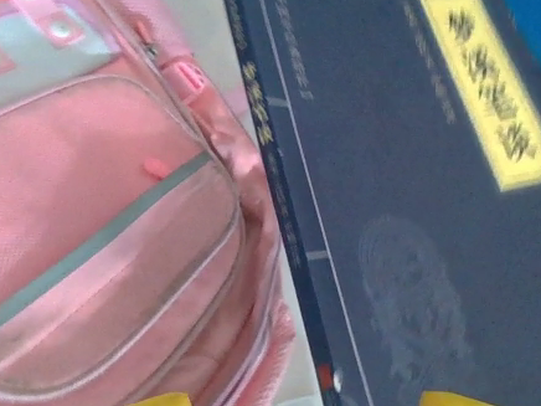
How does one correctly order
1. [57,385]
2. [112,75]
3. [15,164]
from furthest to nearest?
[112,75], [15,164], [57,385]

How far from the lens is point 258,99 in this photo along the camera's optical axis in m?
0.16

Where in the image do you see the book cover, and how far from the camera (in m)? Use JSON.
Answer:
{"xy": [421, 212], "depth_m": 0.162}

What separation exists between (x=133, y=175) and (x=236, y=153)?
0.316ft

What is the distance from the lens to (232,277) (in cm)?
33.6

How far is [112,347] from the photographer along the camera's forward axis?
267mm

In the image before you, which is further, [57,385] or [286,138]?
[57,385]

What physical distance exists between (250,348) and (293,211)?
0.635 feet

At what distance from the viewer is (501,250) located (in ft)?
0.55

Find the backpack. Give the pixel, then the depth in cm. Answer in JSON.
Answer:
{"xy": [61, 225], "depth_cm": 28.2}

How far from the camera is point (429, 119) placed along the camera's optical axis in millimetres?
178

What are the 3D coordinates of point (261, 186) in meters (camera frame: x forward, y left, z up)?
(0.396, 0.007, 0.013)

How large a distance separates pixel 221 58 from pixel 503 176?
41.9cm

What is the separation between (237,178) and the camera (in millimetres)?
389

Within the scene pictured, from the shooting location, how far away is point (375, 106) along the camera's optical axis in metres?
0.17

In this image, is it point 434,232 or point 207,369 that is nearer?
point 434,232

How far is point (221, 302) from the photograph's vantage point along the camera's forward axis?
0.32 metres

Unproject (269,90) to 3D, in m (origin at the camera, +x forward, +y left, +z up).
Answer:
(0.157, 0.000, 0.036)

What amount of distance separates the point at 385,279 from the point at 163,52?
323mm
